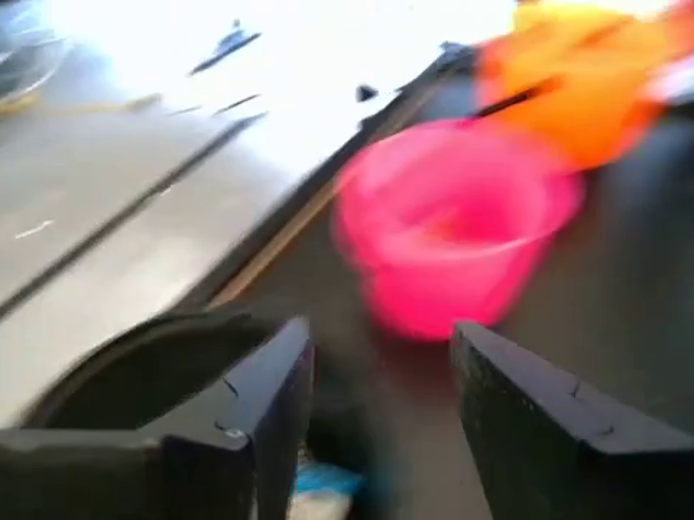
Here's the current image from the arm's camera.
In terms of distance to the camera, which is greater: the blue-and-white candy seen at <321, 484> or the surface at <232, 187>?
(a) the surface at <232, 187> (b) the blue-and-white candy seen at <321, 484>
a
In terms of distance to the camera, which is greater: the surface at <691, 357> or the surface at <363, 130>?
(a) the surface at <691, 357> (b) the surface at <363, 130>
b
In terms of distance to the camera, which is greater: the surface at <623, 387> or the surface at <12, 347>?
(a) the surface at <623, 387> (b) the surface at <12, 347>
b
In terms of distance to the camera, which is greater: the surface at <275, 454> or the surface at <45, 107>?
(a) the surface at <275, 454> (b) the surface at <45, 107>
b
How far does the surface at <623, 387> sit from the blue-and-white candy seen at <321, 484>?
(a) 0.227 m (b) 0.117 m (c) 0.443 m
a
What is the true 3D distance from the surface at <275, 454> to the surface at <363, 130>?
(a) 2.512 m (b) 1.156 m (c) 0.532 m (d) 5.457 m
c
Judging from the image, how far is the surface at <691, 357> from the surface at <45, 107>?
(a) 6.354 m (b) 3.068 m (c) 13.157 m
b
